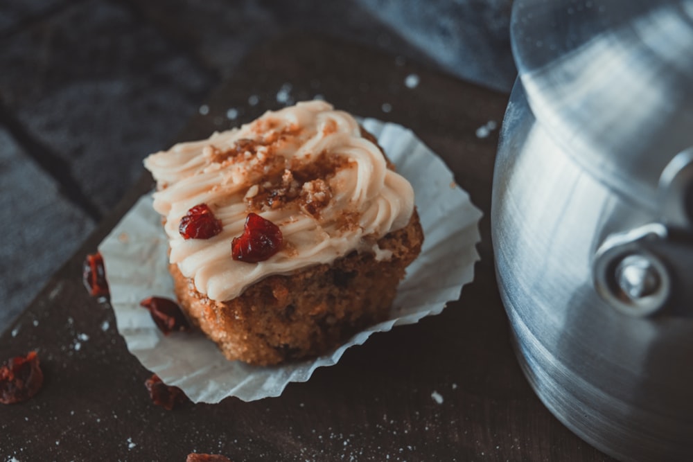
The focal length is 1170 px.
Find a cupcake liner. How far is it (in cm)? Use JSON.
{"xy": [253, 381], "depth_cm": 30.2}
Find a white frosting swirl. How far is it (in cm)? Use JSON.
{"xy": [296, 224], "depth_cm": 28.5}
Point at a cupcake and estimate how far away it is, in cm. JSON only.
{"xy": [286, 232], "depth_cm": 28.5}
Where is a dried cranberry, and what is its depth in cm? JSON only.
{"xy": [166, 314], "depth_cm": 31.3}
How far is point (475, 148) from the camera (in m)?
0.35
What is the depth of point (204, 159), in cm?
30.7
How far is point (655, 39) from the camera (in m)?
0.23
